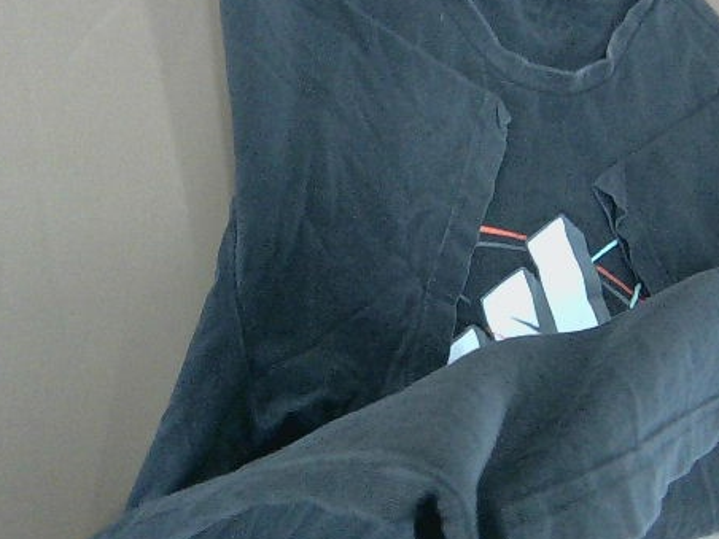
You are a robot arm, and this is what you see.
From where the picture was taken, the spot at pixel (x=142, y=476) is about 306 millimetres away.
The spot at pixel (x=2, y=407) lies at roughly 285 millimetres from the camera.
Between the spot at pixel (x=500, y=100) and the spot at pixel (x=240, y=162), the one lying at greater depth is the spot at pixel (x=500, y=100).
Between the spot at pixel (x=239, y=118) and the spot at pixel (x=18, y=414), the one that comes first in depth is the spot at pixel (x=18, y=414).
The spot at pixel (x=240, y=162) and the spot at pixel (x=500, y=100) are 171 millimetres apart.
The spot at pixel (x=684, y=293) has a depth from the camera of 263 millimetres.
